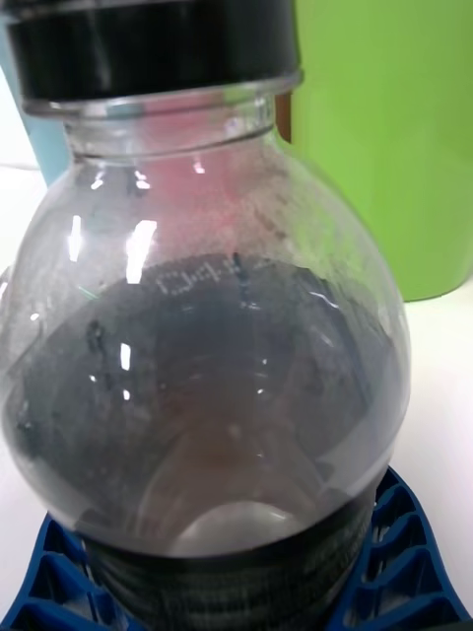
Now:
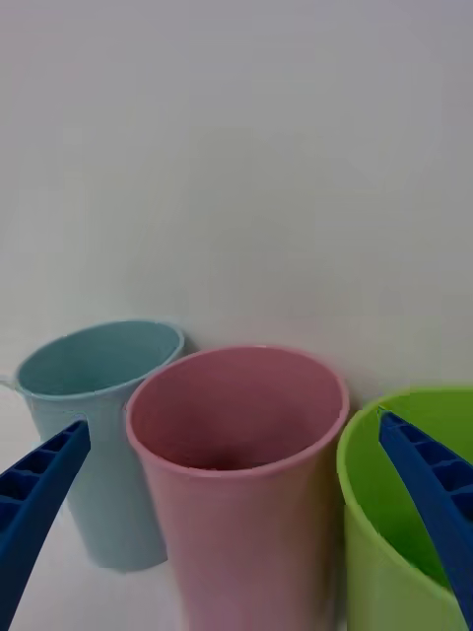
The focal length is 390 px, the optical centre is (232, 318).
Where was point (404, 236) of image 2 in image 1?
out of view
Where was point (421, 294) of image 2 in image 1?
out of view
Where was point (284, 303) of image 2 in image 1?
out of view
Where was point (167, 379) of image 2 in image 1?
out of view
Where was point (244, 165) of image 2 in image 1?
out of view
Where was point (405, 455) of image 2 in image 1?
on the gripper
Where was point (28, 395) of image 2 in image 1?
out of view
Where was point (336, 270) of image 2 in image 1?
out of view
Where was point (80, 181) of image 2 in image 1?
out of view
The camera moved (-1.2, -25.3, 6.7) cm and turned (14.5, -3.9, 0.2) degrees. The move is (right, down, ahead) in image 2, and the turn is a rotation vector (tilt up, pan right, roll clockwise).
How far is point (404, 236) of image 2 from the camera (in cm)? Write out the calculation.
In image 1: out of view, so can't triangulate
Depth ≈ 26.7 cm
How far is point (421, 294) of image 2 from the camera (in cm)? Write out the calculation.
In image 1: out of view, so can't triangulate
Depth ≈ 27.4 cm
